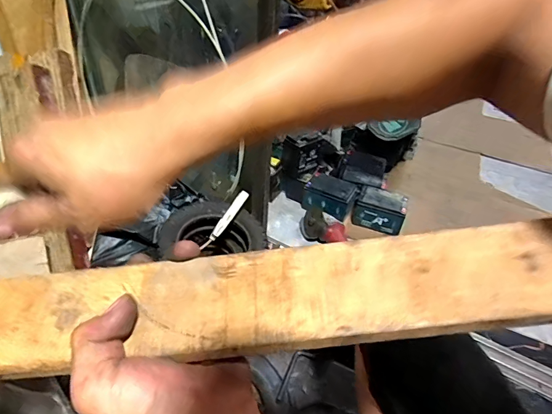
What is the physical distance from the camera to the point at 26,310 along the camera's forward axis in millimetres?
254

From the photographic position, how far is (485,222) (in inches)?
49.14

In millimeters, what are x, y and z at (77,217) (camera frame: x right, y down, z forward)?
(-125, 7, 239)

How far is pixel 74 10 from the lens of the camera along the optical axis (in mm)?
1001

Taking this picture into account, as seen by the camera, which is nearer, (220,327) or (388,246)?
(220,327)

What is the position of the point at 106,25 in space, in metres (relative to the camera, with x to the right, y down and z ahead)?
(-0.510, -0.546, 1.133)

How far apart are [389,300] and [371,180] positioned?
1.05 m

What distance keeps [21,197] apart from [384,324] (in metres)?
0.25

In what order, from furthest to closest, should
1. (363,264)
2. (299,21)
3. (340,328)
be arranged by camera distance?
(299,21)
(363,264)
(340,328)

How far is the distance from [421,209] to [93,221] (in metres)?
1.20

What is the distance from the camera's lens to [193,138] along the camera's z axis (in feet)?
0.78

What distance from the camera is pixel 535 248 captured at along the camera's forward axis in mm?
244

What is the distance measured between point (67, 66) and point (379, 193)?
0.93 m

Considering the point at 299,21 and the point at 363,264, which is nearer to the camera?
the point at 363,264

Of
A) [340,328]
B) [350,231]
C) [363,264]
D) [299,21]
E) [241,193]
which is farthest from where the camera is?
[299,21]

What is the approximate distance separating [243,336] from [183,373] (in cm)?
3.9

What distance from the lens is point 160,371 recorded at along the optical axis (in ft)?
0.69

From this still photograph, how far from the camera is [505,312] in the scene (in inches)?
8.58

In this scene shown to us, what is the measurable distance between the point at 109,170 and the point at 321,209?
40.72 inches

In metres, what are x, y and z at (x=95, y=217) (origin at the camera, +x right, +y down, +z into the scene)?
(-0.115, 0.007, 0.241)

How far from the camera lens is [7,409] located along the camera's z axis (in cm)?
22.9

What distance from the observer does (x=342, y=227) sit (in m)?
1.10

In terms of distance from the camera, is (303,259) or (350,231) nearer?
(303,259)
